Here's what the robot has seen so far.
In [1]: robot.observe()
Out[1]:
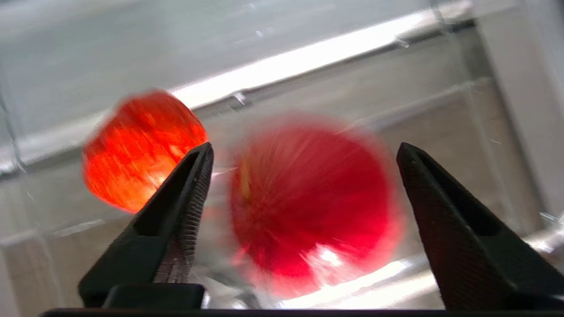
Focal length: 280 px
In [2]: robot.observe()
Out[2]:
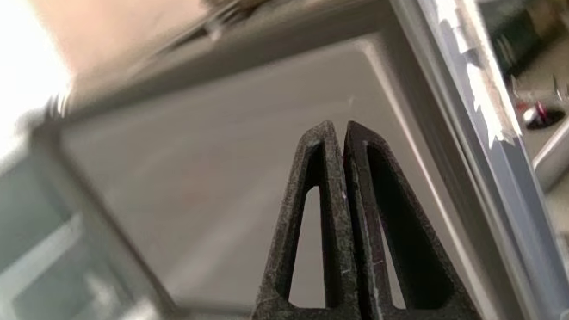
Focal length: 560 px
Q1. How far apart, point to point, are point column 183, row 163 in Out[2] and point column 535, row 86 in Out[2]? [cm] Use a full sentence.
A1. From point column 183, row 163 in Out[2] to point column 535, row 86 in Out[2] it is 53.1 cm.

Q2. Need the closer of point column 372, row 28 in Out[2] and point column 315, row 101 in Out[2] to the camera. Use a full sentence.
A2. For point column 372, row 28 in Out[2] versus point column 315, row 101 in Out[2], closer to the camera is point column 372, row 28 in Out[2].

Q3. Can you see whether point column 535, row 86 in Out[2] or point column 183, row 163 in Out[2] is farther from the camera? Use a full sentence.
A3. Between point column 535, row 86 in Out[2] and point column 183, row 163 in Out[2], the one lying at greater depth is point column 535, row 86 in Out[2].

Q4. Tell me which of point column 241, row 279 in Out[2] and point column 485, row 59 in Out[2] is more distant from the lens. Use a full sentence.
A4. From the camera's viewpoint, the farther of point column 241, row 279 in Out[2] and point column 485, row 59 in Out[2] is point column 241, row 279 in Out[2].

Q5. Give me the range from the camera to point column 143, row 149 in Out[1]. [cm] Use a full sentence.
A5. The distance from the camera to point column 143, row 149 in Out[1] is 16.0 cm.

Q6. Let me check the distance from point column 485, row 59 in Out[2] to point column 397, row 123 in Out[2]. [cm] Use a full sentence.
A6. The vector from point column 485, row 59 in Out[2] to point column 397, row 123 in Out[2] has a length of 8.0 cm.

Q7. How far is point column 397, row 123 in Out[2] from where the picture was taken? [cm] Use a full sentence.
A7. The picture puts point column 397, row 123 in Out[2] at a depth of 41.6 cm.

